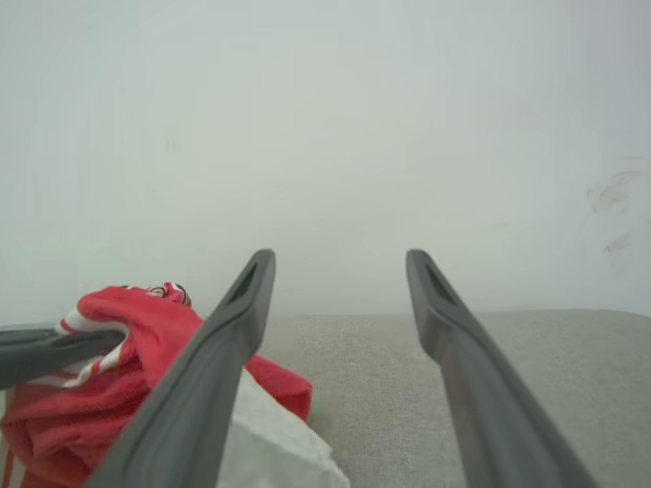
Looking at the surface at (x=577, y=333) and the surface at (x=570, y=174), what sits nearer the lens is the surface at (x=577, y=333).
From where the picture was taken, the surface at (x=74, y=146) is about 62 cm away.
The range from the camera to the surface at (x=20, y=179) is 66 cm.
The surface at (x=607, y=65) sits 45 cm from the camera.
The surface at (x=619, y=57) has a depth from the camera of 45 cm.
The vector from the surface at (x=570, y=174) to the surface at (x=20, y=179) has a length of 102 cm.
